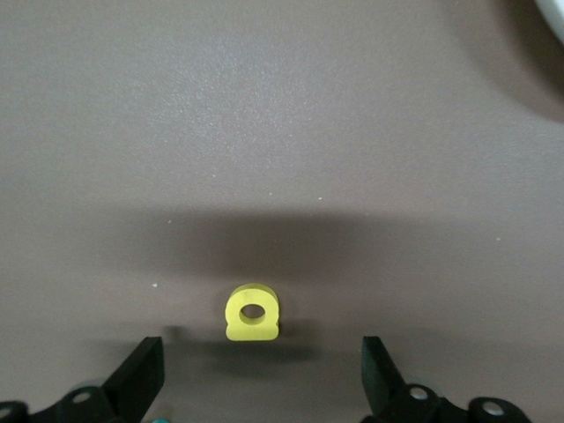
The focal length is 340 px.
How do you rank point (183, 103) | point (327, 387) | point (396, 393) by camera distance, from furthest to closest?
point (327, 387) > point (183, 103) > point (396, 393)

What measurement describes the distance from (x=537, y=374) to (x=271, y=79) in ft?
0.652

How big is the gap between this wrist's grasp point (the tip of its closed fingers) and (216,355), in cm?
2.4

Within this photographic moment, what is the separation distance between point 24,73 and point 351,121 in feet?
0.466

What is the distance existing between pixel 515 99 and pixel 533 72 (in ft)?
0.046

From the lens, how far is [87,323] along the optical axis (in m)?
0.159

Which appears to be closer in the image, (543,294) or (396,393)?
(396,393)

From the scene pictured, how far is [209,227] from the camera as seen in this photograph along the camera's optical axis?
15.7cm

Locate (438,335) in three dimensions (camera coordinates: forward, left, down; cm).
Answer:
(17.0, -7.7, 6.0)

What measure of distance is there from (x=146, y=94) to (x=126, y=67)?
0.014 m

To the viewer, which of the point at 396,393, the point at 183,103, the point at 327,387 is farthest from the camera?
the point at 327,387

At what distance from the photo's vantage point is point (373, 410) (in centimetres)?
12.7

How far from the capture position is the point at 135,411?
0.399 ft

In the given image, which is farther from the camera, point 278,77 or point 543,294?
point 543,294

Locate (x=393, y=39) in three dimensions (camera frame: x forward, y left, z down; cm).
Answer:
(15.0, -4.8, -7.8)

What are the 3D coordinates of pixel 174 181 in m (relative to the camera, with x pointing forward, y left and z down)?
(0.153, 0.049, -0.015)

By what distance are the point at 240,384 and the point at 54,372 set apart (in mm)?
88

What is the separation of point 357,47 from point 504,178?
0.093m

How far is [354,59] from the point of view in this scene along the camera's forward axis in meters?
0.151

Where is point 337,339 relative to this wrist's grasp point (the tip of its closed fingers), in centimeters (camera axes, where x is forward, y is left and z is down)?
(0.3, -3.6, -0.1)

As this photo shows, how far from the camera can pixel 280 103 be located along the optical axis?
0.151 m

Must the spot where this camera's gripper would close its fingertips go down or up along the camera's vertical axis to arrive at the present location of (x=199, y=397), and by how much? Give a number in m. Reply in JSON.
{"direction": "down", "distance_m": 0.028}

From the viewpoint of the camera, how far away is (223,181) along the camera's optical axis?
6.08 inches

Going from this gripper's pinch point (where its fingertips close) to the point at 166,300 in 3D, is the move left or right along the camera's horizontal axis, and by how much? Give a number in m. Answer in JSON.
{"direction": "left", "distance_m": 0.045}

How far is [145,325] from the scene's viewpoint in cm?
16.1

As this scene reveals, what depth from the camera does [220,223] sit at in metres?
0.157
